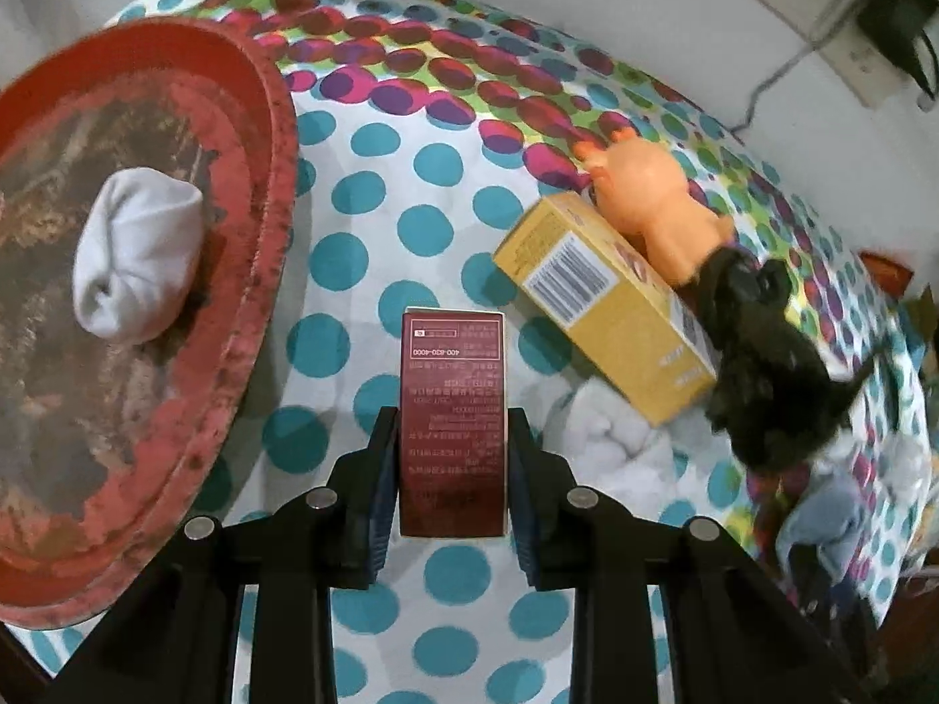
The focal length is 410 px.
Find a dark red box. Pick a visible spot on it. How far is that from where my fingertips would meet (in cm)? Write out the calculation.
Where the fingertips would meet: pixel (451, 422), depth: about 13.1 cm
Dark red box: pixel (452, 399), depth: about 10.8 cm
Forward = object depth - fingertip depth = 10.8 - 13.1 = -2.3 cm
Right of the fingertips: about 0.0 cm
Down from the fingertips: about -1.2 cm
Straight-line distance = sqrt(forward^2 + right^2 + down^2) = sqrt((-2.3)^2 + 0.0^2 + (-1.2)^2) = 2.6 cm
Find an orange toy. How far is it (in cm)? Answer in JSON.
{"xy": [642, 188], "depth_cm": 15.9}
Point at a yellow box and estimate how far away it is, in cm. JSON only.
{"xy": [563, 255], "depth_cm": 12.6}
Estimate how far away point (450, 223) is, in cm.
17.6
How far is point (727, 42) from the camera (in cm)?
19.8
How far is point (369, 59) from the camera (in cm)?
20.6
